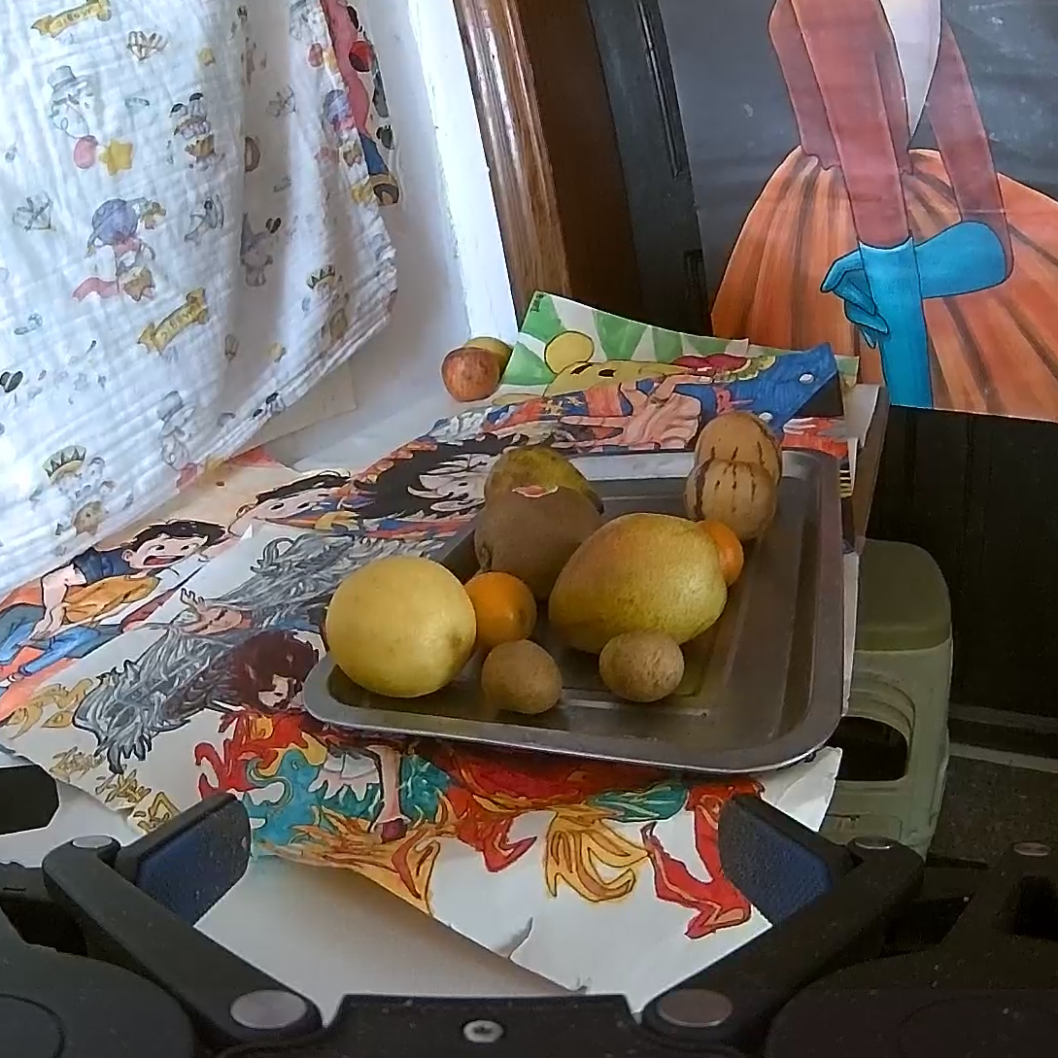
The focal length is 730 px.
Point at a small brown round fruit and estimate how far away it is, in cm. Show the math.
Pixel: (639, 663)
Endpoints: (599, 666), (683, 666)
Apparent size = 683 - 599 = 84 px
Real size ~ 2.9 cm
Depth = focal length * real size / apparent size = 730 * 2.9 / 84 = 25.2 cm
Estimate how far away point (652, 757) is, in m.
0.210
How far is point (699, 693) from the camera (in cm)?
25.6
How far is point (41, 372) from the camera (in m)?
0.412
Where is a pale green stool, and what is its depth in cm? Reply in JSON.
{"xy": [904, 597], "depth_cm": 74.8}
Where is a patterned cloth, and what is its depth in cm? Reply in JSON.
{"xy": [35, 229], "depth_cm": 37.8}
